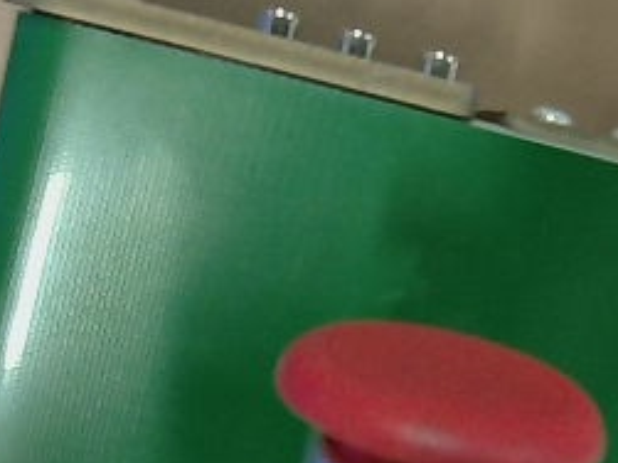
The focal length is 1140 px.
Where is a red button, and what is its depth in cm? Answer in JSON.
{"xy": [412, 395], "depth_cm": 14.1}
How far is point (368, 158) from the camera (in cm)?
19.2
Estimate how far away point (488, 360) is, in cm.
15.7
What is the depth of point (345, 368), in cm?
14.7
